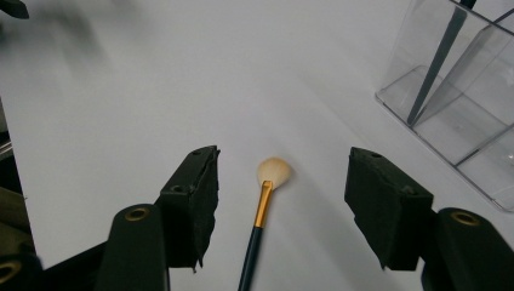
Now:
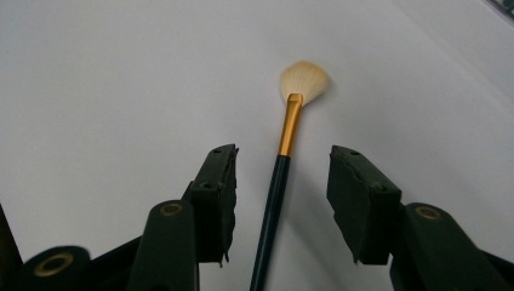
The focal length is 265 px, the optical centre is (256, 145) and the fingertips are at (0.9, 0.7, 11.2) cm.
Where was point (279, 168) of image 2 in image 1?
[254, 237]
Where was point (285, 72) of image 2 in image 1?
[261, 164]
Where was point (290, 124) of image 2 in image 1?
[263, 203]
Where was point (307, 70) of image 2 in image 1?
[276, 164]
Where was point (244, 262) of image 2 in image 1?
out of view
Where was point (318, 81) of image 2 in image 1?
[284, 172]
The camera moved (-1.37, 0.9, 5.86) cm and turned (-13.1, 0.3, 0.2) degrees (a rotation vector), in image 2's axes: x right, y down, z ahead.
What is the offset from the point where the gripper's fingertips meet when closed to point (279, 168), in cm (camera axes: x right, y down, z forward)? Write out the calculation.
Same point in image 1: (254, 237)
Lens distortion: small
With the camera's turn undone = (254, 237) rotated by (13.1, -0.3, -0.2) degrees = (253, 173)
Shift in x = 253 - 279 = -26 px
Pixels from centre = 253 - 256 = -3 px
Depth = (focal length * move right - pixels from centre * move ahead) / shift = (265 * (-1.37) - (-3) * 5.86) / (-26) = (-363.05 - (-17.58)) / (-26) = -345.47 / (-26) = 13.3 cm
Right of the camera = (x - centre x) * depth / focal length = (279 - 256) * 13.3 / 265 = 1.2 cm
Down from the camera = (y - centre y) * depth / focal length = (168 - 145) * 13.3 / 265 = 1.2 cm
From the fingertips = (right, down, depth) - fingertips = (1.2, 1.2, 13.3) - (0.9, 0.7, 11.2) = (0.3, 0.5, 2.1) cm
Between the fingers? no
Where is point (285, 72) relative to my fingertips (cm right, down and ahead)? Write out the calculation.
Same point in image 1: (261, 164)
Lens distortion: small
With the camera's turn undone = (261, 164) rotated by (13.1, -0.3, -0.2) degrees = (260, 103)
Shift in y = 103 - 72 = 31 px
Pixels from centre = 103 - 145 = -42 px
Depth = (focal length * move down - pixels from centre * move ahead) / shift = (265 * 0.9 - (-42) * 5.86) / 31 = (238.5 - (-246.12)) / 31 = 484.62 / 31 = 15.6 cm
Right of the camera = (x - centre x) * depth / focal length = (285 - 256) * 15.6 / 265 = 1.7 cm
Down from the camera = (y - centre y) * depth / focal length = (72 - 145) * 15.6 / 265 = -4.3 cm
From the fingertips = (right, down, depth) - fingertips = (1.7, -4.3, 15.6) - (0.9, 0.7, 11.2) = (0.8, -5.0, 4.4) cm
Between the fingers? no
